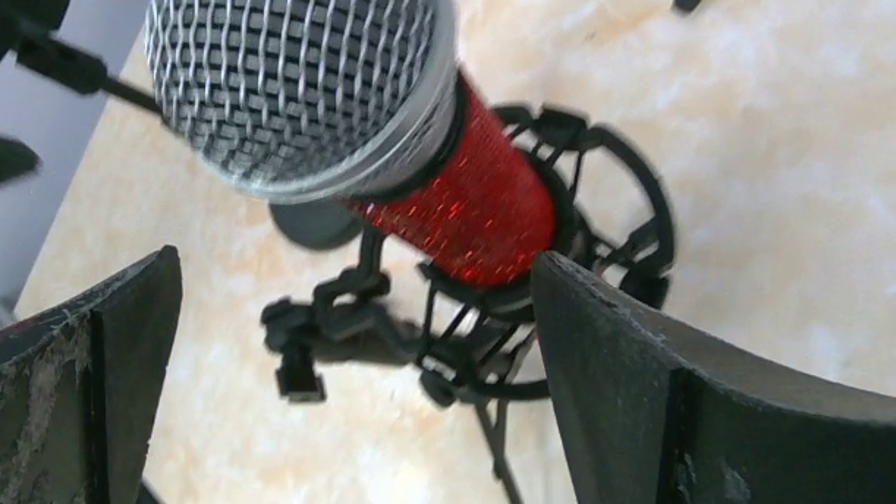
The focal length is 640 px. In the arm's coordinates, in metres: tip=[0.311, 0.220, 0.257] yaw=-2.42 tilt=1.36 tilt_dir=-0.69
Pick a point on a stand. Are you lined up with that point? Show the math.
Stand: at (332, 330)
Going straight down, the gripper lands at: (633, 377)
Error right in the image ≈ -0.056 m
Error up in the image ≈ 0.001 m
Image right, in the arm's axes = (cos(yaw), sin(yaw)) = (cos(-2.42), sin(-2.42)) = (-0.751, -0.661)
Image up, in the arm's axes = (-sin(yaw), cos(yaw)) = (0.661, -0.751)
Move = error right × image right + error up × image up = -0.056 × (-0.751, -0.661) + 0.001 × (0.661, -0.751) = (0.043, 0.036) m
Target = tip + move = (0.311, 0.220) + (0.043, 0.036) = (0.354, 0.256) m
Length of the move = √(0.043² + 0.036²) = 0.056 m
Lined up (within 0.02 m)? 0.056 ≥ 0.02, so no
